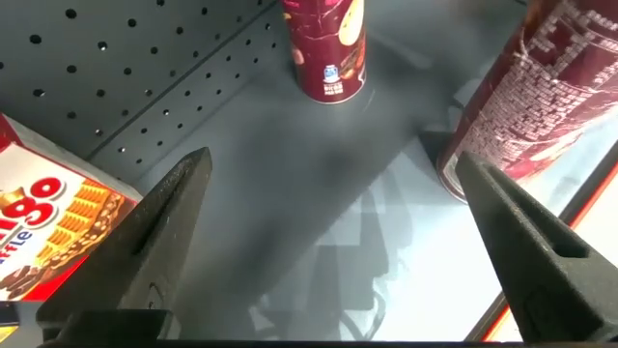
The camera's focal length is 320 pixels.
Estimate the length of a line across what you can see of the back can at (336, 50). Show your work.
Actual size ≈ 5.9 cm
Endpoints: (293, 52), (364, 50)
Size in the image = √((364 − 293)² + (52 − 50)²) = 71 px
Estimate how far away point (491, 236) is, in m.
0.102
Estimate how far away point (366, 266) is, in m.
0.240
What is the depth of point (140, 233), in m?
0.083
